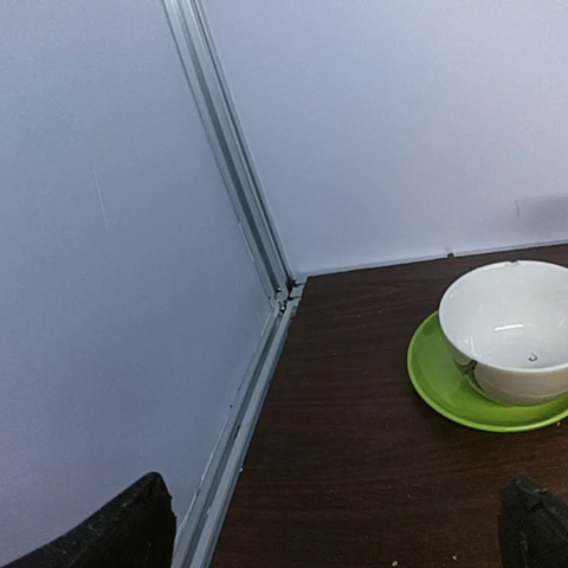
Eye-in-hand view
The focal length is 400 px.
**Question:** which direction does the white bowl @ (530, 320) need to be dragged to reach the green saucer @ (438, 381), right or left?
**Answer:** Left

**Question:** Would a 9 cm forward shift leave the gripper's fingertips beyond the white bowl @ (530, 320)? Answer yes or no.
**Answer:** No

